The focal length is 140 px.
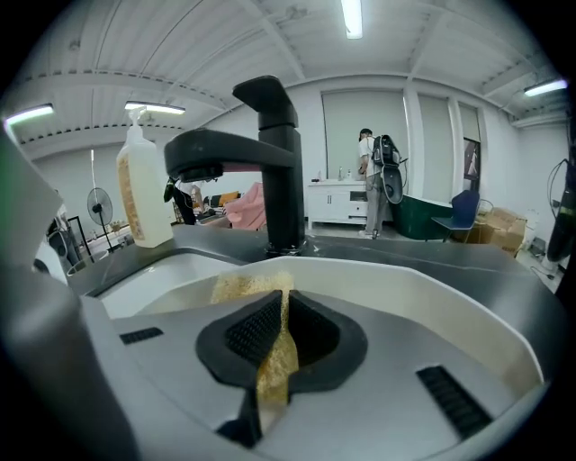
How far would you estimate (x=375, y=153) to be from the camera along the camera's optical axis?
139.7 centimetres

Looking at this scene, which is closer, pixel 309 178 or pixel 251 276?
pixel 251 276

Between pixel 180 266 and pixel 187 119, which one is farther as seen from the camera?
pixel 187 119

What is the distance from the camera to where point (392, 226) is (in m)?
2.095

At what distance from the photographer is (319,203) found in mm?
2129

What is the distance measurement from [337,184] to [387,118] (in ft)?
5.586

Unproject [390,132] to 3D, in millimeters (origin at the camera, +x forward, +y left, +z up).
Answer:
(1827, -1858, 1679)

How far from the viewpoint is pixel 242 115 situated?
2.548 m

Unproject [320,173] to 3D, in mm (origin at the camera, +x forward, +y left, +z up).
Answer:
(2316, -597, 936)

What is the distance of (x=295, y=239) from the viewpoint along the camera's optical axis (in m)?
0.170

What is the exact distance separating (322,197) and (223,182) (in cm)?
262.9

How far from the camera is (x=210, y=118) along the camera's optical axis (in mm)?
2733

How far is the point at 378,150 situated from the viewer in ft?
4.423

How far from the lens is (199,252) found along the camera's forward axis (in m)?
0.215

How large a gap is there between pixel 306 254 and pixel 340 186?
204.0cm

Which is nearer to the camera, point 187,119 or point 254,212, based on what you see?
point 254,212

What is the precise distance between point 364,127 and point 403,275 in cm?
293.1

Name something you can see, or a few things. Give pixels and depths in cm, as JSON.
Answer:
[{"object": "yellow scrubber", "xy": [246, 288], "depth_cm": 12.2}]
